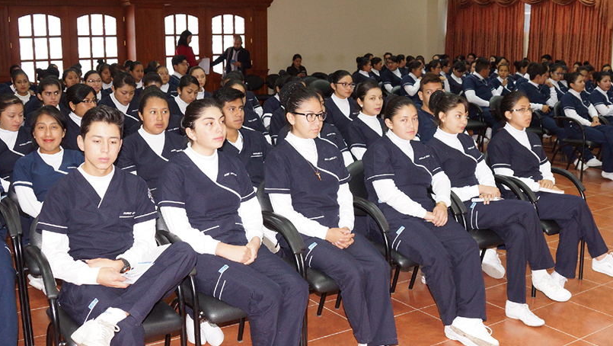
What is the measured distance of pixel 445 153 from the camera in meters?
3.89

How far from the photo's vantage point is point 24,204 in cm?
338

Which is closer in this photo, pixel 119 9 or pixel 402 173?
pixel 402 173

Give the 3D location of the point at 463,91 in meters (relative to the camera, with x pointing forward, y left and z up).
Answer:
(8.75, -2.01, 1.05)

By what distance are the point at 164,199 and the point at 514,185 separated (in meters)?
2.11

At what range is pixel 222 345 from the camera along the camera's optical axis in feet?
10.9

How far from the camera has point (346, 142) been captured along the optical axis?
568 cm

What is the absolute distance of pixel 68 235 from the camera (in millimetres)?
2719

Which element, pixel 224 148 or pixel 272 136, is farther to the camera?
pixel 272 136

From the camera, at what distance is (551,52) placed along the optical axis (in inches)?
506

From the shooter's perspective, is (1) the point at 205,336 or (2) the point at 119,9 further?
(2) the point at 119,9

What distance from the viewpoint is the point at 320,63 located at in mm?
14131

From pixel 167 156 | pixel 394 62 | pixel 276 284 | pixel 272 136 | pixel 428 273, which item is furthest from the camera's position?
pixel 394 62

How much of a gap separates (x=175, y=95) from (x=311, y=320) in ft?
11.0

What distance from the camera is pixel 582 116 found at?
24.2ft

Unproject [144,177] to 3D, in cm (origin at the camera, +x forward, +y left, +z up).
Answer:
(399, 93, -2)

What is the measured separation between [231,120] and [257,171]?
1.34 ft

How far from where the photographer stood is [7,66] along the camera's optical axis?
11.3m

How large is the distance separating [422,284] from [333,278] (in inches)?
50.3

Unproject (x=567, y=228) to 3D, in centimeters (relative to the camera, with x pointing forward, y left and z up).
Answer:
(389, -151, -32)

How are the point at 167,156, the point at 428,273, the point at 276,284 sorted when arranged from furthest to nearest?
the point at 167,156 → the point at 428,273 → the point at 276,284

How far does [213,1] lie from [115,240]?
10.5 meters

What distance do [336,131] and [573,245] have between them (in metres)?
1.89
